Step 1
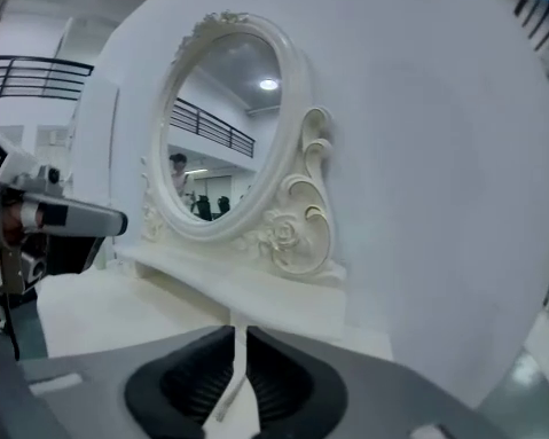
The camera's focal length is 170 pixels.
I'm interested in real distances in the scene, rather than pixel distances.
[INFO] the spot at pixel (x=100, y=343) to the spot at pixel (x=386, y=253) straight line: 55.9 cm
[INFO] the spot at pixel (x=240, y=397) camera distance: 15.7 cm
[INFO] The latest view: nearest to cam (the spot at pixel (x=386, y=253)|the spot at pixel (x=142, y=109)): the spot at pixel (x=386, y=253)
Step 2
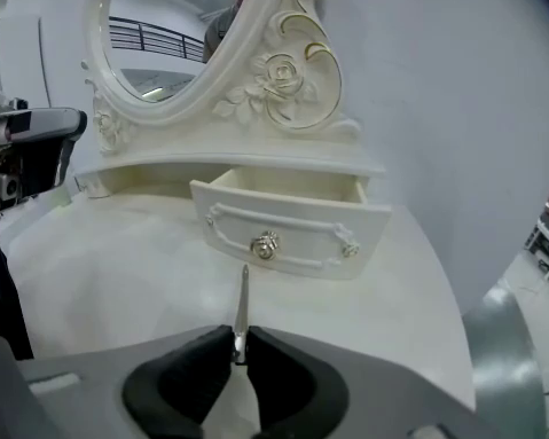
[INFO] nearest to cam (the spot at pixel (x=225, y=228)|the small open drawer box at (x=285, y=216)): the small open drawer box at (x=285, y=216)
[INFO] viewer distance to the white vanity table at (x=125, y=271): 15.1 cm
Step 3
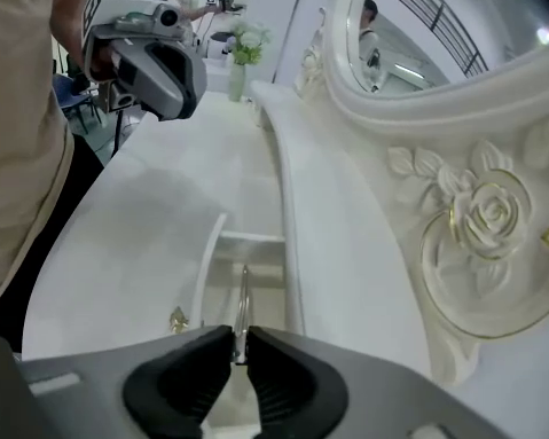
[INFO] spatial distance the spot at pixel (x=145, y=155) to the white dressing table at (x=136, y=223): 16.5 cm
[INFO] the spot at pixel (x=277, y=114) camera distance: 30.1 cm
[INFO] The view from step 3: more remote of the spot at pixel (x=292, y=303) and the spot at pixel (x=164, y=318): the spot at pixel (x=164, y=318)
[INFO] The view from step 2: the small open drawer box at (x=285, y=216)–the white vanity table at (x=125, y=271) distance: 19.2 cm
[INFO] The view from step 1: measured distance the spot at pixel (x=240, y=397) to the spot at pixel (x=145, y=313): 28.3 cm
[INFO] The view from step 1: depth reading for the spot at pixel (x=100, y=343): 16.6 cm
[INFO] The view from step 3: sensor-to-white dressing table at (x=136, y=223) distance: 18.2 cm
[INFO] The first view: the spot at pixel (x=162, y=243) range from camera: 51.8 cm
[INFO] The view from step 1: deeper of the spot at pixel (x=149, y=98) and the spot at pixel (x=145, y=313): the spot at pixel (x=149, y=98)
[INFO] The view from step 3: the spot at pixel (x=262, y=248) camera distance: 16.0 cm
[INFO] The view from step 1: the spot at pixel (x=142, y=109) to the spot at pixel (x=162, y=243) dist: 66.4 cm
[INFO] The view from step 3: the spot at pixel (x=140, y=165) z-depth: 24.4 cm
